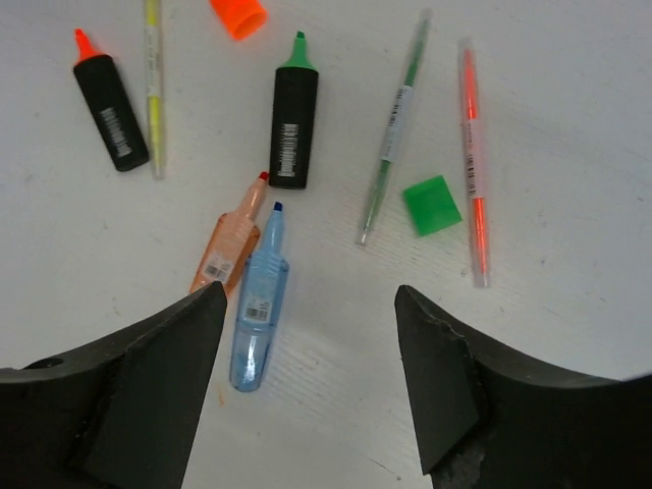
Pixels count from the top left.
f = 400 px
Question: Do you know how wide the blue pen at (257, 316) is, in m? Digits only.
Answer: 0.026

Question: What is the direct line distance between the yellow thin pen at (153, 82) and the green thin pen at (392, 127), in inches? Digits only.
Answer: 6.2

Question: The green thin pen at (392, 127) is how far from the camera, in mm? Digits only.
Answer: 246

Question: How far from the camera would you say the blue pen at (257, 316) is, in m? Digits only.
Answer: 0.240

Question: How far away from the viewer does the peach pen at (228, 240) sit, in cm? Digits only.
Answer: 24.5

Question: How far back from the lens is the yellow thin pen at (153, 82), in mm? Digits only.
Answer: 259

